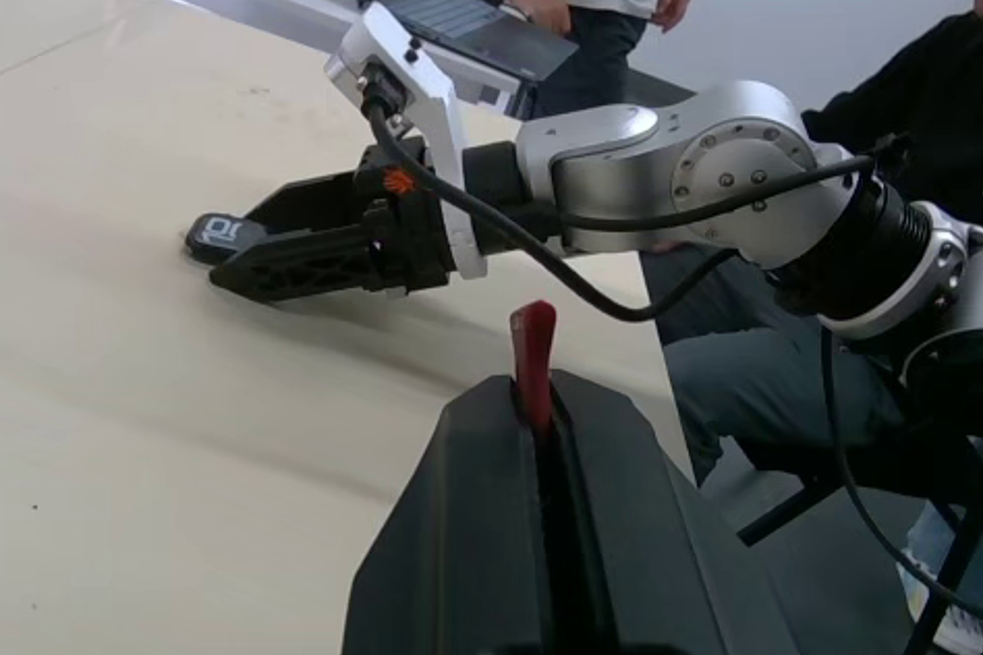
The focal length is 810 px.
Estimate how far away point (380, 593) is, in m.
0.07
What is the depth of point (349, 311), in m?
0.36
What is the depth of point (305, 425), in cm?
29.3
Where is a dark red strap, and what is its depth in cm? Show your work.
Location: (531, 367)
Endpoints: (534, 303), (534, 432)
Size in the image = 432 − 303 = 129 px
True size ≈ 1.3 cm
Depth = focal length × true size / size in the image = 810 × 1.3 / 129 = 8.2 cm
